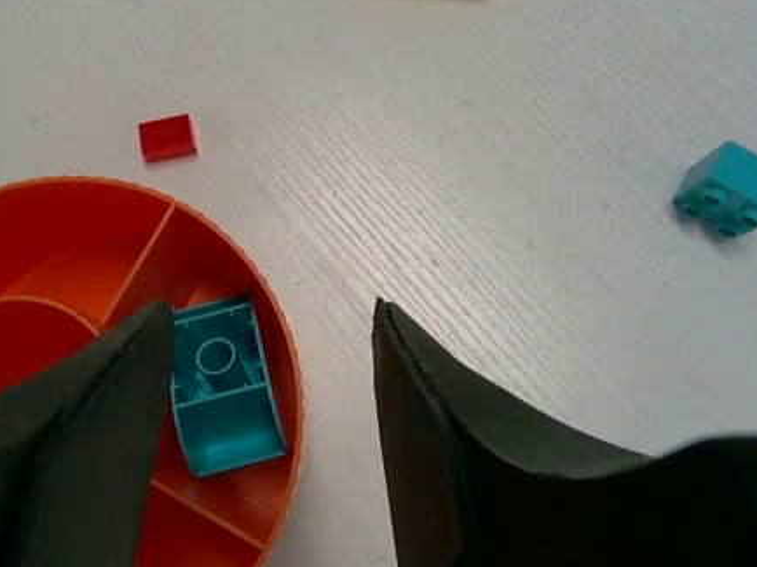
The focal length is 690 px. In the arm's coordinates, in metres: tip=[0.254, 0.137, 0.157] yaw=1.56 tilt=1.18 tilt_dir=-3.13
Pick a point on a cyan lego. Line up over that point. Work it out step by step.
Cyan lego: pixel (736, 189)
Going straight down, the gripper lands at: (286, 351)
Gap right in the picture ≈ 0.172 m
Gap up in the picture ≈ 0.072 m
Picture right, in the arm's axes = (cos(yaw), sin(yaw)) = (cos(1.56), sin(1.56)) = (0.011, 1.000)
Picture up, in the arm's axes = (-sin(yaw), cos(yaw)) = (-1.000, 0.011)
Move = gap right × picture right + gap up × picture up = 0.172 × (0.011, 1.000) + 0.072 × (-1.000, 0.011) = (-0.070, 0.173) m
New position = tip + move = (0.254, 0.137) + (-0.070, 0.173) = (0.184, 0.310) m
Distance to move = √((-0.070)² + 0.173²) = 0.187 m
Lined up to begin with (within 0.02 m)? 0.187 ≥ 0.02, so no
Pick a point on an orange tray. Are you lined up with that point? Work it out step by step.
Orange tray: pixel (46, 262)
Going straight down, the gripper lands at: (286, 351)
Gap right in the picture ≈ -0.092 m
Gap up in the picture ≈ 0.038 m
Picture right, in the arm's axes = (cos(yaw), sin(yaw)) = (cos(1.56), sin(1.56)) = (0.011, 1.000)
Picture up, in the arm's axes = (-sin(yaw), cos(yaw)) = (-1.000, 0.011)
Move = gap right × picture right + gap up × picture up = -0.092 × (0.011, 1.000) + 0.038 × (-1.000, 0.011) = (-0.039, -0.092) m
New position = tip + move = (0.254, 0.137) + (-0.039, -0.092) = (0.215, 0.045) m
Distance to move = √((-0.039)² + (-0.092)²) = 0.100 m
Lined up (within 0.02 m)? 0.100 ≥ 0.02, so no
